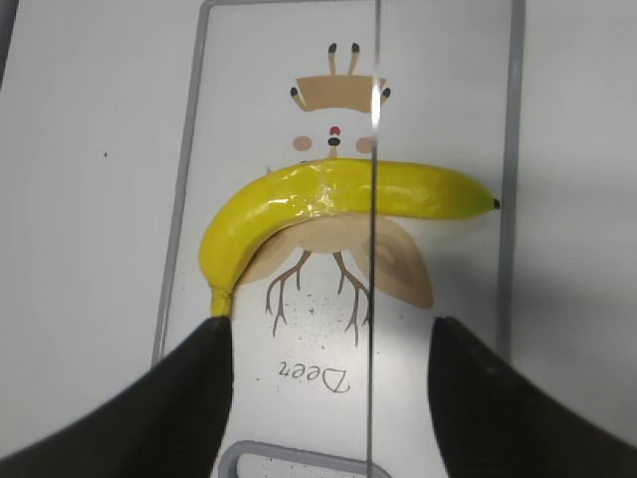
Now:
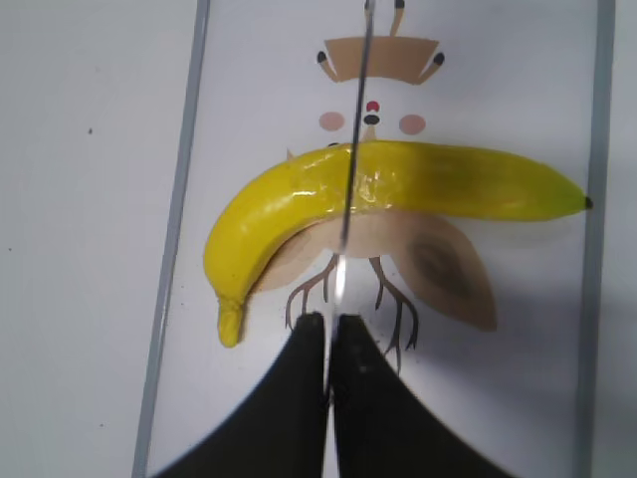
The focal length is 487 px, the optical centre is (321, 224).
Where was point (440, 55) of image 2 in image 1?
[387, 89]
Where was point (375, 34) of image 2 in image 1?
[337, 73]
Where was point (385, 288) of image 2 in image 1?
[345, 277]
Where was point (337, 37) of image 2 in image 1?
[306, 76]
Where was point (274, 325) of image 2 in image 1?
[257, 310]
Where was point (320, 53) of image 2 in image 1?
[293, 88]
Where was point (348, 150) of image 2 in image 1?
[313, 167]
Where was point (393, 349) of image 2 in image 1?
[352, 326]
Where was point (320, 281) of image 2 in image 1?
[294, 273]
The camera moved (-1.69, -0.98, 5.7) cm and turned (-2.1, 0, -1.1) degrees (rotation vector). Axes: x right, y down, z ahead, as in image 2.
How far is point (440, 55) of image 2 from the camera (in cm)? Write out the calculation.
Match in image 1: (387, 89)
Lens distortion: small
Without the rotation = (387, 89) rotated by (2.1, 0, 1.1) degrees = (390, 71)
Disparity in x = 390 − 440 = -50 px
Pixels from centre = 390 − 321 = 69 px
Depth = (focal length × move right − pixels from centre × move ahead) / disparity = (487 × (-1.69) − 69 × 5.7) / (-50) = (-823.03 − 393.3) / (-50) = -1216.33 / (-50) = 24.3 cm
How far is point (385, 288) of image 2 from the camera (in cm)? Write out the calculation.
Match in image 1: (345, 277)
Lens distortion: small
Without the rotation = (345, 277) rotated by (2.1, 0, 1.1) degrees = (344, 259)
Disparity in x = 344 − 385 = -41 px
Pixels from centre = 344 − 321 = 23 px
Depth = (focal length × move right − pixels from centre × move ahead) / disparity = (487 × (-1.69) − 23 × 5.7) / (-41) = (-823.03 − 131.1) / (-41) = -954.13 / (-41) = 23.3 cm
